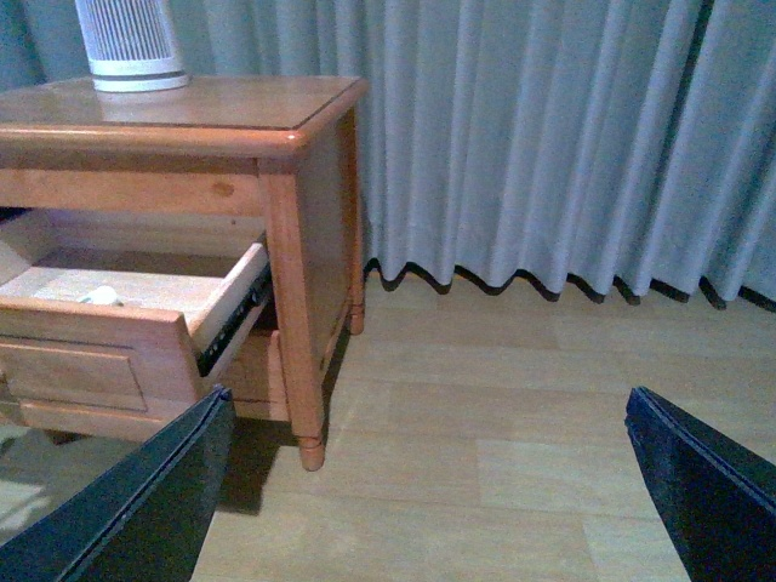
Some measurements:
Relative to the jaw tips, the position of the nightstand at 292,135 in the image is higher.
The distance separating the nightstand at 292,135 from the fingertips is 0.384 m.
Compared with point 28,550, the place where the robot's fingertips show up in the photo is higher.
